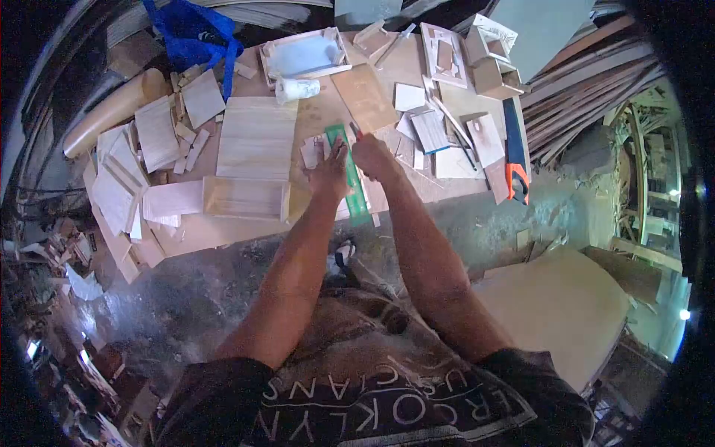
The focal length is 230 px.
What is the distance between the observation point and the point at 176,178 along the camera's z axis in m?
0.470

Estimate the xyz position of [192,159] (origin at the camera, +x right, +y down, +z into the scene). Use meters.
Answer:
(-0.404, -0.171, 0.470)

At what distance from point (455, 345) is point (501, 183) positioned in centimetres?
61.2

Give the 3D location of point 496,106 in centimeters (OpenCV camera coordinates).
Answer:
(49.3, -39.8, 57.2)

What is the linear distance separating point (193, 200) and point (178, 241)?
0.128 meters

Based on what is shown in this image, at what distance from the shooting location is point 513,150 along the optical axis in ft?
1.999

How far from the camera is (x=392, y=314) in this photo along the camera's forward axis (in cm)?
30.6

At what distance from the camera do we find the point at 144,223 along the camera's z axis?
470mm

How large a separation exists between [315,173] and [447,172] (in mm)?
365

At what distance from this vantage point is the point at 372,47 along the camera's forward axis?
48.9 cm

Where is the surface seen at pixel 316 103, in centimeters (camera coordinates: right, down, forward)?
(-8.1, -30.6, 51.4)

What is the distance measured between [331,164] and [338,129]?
116 millimetres

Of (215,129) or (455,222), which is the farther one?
(455,222)

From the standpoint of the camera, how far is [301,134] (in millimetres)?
524

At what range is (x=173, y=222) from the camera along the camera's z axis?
1.606 ft

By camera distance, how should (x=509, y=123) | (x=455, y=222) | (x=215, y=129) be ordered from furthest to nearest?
1. (x=455, y=222)
2. (x=509, y=123)
3. (x=215, y=129)

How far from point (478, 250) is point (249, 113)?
68.26 inches

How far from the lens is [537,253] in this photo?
1.827m

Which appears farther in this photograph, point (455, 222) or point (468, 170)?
point (455, 222)

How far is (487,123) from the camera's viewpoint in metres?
0.562

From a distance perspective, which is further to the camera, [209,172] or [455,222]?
[455,222]

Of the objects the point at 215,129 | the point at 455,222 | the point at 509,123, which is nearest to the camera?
the point at 215,129

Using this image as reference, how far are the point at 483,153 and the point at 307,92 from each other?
519mm
